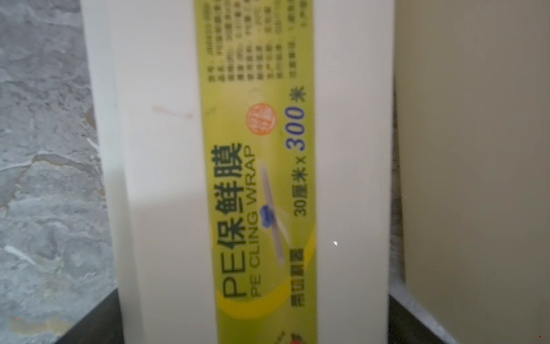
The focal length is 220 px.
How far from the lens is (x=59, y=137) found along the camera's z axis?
0.082 metres

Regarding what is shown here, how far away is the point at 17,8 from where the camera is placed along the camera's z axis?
7.3cm

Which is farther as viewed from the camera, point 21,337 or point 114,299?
point 21,337

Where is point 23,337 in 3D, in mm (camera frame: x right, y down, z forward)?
(-114, 70, 91)

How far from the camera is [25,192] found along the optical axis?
0.082 meters

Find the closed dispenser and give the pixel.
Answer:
(156, 139)

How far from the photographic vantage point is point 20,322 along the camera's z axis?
0.089 metres

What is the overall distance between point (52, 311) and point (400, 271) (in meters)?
0.160

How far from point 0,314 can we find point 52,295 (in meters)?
0.025

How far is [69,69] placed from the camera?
0.079 m

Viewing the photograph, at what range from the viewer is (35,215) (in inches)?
3.32

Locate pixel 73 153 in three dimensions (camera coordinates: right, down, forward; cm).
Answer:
(-8.4, -0.7, 8.3)

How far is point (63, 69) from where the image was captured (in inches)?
3.08

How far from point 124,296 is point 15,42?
101mm

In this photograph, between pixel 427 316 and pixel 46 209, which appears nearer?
pixel 46 209

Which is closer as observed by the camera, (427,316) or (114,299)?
(114,299)

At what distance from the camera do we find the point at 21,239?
85 millimetres

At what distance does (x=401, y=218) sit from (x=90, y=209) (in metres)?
0.137
